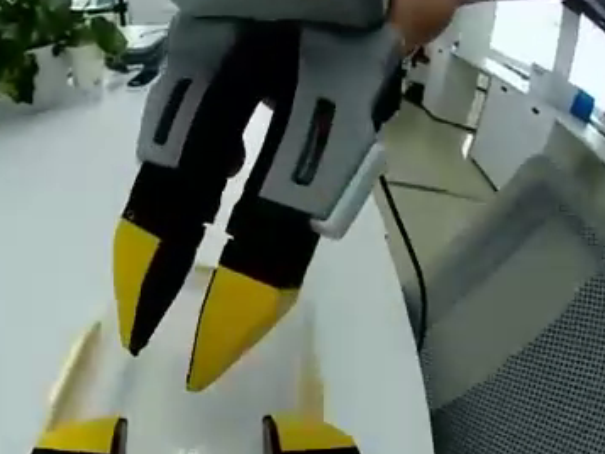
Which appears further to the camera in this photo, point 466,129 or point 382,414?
point 466,129

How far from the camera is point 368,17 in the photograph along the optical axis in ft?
0.297

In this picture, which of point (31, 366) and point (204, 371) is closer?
point (204, 371)

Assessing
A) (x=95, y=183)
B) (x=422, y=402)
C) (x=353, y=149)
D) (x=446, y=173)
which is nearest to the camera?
(x=353, y=149)

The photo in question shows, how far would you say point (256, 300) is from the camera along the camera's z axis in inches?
4.16

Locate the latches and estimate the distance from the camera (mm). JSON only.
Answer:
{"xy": [73, 361], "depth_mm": 195}

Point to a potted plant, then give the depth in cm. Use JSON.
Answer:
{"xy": [19, 39], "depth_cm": 38.4}

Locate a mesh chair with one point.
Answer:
[561,348]

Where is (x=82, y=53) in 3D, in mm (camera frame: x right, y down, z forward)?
(-374, -328, 505)

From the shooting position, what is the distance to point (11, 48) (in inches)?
15.05

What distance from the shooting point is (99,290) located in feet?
0.814

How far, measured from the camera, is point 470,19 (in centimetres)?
294.0

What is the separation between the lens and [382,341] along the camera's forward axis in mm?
271

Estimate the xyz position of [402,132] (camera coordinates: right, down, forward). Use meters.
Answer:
(0.902, -0.809, 2.990)

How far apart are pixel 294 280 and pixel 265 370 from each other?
0.148 meters

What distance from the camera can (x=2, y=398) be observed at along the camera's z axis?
15.4 centimetres

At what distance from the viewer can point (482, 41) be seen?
2.809 metres

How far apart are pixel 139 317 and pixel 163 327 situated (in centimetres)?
12.7

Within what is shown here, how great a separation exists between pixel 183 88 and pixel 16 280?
24.7 centimetres

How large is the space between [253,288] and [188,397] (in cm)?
14.1
